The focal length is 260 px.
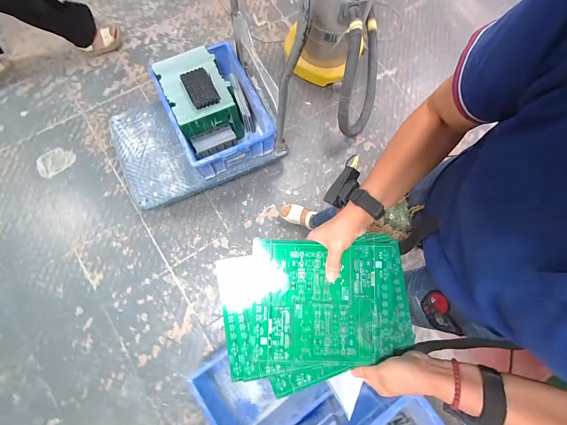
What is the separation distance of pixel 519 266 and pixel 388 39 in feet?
5.792

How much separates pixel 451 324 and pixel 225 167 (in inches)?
37.32

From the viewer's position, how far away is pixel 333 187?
17.12 inches

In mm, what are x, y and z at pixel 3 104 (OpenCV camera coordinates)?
(-1483, -570, 1375)

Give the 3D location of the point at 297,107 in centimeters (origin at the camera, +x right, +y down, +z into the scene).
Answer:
(8.0, -59.2, 146.6)

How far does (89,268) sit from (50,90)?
3.333ft

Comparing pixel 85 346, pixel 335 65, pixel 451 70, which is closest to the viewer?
pixel 85 346

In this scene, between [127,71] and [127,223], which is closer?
[127,223]

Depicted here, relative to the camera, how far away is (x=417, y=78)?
153.0 centimetres

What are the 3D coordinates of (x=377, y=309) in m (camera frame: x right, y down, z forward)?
(0.149, 0.154, 0.409)

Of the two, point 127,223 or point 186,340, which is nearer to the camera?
point 186,340

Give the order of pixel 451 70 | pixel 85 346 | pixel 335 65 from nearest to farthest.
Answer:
pixel 85 346
pixel 335 65
pixel 451 70

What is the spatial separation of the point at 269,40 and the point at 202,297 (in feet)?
4.826

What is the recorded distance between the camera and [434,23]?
165.4 cm

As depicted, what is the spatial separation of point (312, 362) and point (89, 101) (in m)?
1.695

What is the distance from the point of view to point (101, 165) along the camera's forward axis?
132.4 centimetres

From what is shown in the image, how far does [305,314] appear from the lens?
0.408m

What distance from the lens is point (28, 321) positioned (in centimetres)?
112.3

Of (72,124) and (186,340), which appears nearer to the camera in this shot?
(186,340)

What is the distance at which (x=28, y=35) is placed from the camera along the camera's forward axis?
1.486 meters

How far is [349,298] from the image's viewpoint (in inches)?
16.26

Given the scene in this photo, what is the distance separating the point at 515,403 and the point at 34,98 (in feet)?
6.920

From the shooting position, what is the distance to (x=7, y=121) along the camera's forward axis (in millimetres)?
1343
